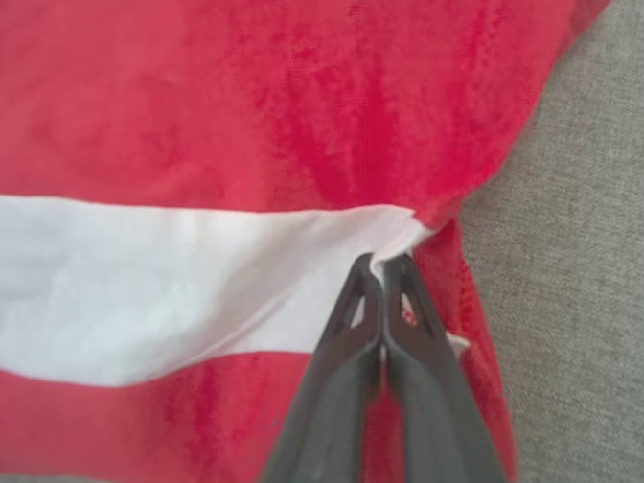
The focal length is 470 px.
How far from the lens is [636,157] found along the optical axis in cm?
10.7

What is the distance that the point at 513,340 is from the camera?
0.333ft

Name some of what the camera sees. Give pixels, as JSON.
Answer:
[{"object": "red garment", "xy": [189, 55]}]

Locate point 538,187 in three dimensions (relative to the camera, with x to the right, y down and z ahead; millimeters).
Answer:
(53, -13, 110)

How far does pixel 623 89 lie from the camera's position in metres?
0.11

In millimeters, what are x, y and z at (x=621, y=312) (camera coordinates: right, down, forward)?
(67, 16, 98)

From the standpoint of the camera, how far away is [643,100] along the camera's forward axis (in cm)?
11.2

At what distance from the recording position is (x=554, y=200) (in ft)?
0.36

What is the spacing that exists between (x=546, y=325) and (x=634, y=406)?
2.4cm

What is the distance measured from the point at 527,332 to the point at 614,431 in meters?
0.03

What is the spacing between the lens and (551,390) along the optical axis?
0.10m

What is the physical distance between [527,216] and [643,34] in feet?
0.23

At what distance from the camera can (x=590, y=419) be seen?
0.09 m

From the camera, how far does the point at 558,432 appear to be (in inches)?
3.72
